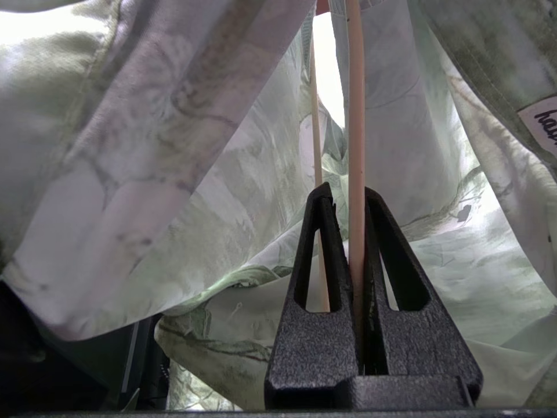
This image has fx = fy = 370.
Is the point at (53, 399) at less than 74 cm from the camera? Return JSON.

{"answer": true}

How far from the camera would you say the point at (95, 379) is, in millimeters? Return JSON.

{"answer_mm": 336}

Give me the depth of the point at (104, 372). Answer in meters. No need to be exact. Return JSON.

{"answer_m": 0.35}

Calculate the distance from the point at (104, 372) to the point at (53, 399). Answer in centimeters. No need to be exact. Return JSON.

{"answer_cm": 4}

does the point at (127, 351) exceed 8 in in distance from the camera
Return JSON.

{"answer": true}

